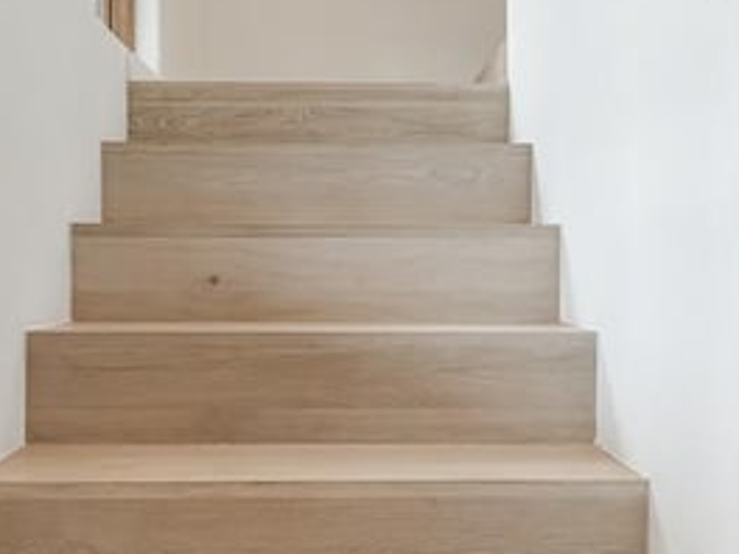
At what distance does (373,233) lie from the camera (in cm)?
235

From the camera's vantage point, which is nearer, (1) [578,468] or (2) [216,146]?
(1) [578,468]

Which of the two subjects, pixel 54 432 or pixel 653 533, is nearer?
pixel 653 533

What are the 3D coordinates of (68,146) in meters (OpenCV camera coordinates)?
(-0.62, -0.27, 2.31)

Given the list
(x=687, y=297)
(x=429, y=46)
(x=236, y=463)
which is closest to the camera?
(x=687, y=297)

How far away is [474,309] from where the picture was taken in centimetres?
229

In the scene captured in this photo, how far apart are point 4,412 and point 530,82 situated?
1.42m

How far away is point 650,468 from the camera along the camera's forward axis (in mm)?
1624

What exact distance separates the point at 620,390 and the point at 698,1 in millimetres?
649

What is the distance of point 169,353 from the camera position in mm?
1945

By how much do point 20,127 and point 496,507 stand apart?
1.04 m

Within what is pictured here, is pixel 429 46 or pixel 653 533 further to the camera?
pixel 429 46

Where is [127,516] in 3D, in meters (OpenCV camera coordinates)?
(-0.34, 0.34, 1.60)

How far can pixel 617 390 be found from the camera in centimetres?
183

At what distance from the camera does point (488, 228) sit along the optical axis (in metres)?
2.35

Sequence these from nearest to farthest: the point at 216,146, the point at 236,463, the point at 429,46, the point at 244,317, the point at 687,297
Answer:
the point at 687,297 < the point at 236,463 < the point at 244,317 < the point at 216,146 < the point at 429,46

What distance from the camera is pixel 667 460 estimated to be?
1549mm

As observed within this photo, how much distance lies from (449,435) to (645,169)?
1.87 feet

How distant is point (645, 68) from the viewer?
5.50 feet

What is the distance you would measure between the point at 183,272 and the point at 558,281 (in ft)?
2.47

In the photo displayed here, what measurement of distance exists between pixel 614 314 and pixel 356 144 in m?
1.15

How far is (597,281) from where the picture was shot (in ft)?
6.52

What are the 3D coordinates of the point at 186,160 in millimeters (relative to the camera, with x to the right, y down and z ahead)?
(-428, -270, 2612)
